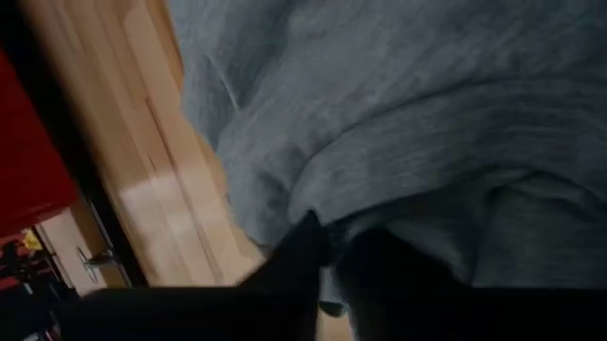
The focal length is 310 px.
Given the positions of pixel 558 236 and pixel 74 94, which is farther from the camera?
pixel 74 94

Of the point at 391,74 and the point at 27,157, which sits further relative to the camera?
the point at 27,157

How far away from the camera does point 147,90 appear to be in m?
0.22

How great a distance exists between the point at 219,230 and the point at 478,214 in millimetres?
190

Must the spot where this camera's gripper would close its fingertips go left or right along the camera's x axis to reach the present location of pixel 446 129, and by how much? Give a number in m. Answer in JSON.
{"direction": "right", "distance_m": 0.025}

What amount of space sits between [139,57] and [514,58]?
0.742ft

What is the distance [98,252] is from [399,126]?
561 millimetres

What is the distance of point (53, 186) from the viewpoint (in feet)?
1.06

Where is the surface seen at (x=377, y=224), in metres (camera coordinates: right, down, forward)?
(0.020, 0.014, 0.085)

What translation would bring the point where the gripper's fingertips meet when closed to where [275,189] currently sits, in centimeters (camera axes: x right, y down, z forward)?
(-2.2, -1.3, 1.4)

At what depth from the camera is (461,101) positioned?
74mm

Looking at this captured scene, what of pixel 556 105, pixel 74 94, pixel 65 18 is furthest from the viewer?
pixel 74 94

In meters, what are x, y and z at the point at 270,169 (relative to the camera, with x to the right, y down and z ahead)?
(-0.014, -0.002, 0.122)

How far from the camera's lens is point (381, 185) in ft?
0.27

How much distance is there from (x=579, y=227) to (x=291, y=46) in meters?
0.10

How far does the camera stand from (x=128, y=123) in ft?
0.90

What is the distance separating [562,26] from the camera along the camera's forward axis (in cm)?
6.6

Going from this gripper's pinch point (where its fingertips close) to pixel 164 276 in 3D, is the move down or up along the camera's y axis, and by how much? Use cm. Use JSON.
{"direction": "down", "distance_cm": 10.9}

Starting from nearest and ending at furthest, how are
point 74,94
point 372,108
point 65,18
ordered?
point 372,108, point 65,18, point 74,94

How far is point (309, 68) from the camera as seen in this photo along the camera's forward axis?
0.10 metres

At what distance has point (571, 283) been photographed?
0.261 feet

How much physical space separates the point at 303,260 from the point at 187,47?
123mm

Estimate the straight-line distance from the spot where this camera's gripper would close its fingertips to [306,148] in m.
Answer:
0.03

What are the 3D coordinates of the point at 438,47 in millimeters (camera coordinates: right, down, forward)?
(33, -32, 76)

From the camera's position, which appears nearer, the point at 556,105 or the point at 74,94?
the point at 556,105

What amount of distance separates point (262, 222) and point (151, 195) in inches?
8.56

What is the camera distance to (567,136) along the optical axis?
0.07 metres
